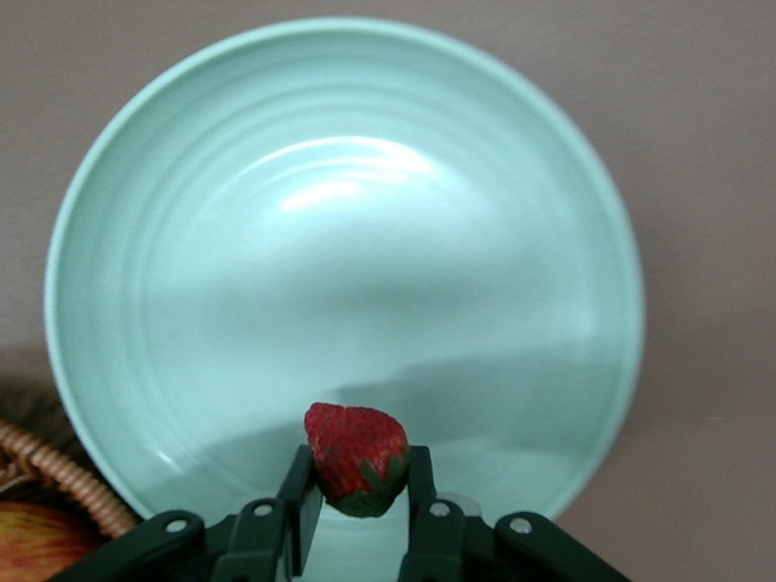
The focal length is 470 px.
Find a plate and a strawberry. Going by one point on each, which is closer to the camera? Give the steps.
Plate: at (343, 211), depth ≈ 17.1 cm
Strawberry: at (359, 448), depth ≈ 13.7 cm
Compare the depths: 13.7 < 17.1
Closer to the camera: strawberry
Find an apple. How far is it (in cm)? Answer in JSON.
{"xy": [44, 540], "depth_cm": 16.0}
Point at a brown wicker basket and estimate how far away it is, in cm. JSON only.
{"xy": [26, 481], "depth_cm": 17.7}
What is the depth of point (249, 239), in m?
0.17
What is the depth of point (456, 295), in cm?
17.5
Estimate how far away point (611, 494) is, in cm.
19.5
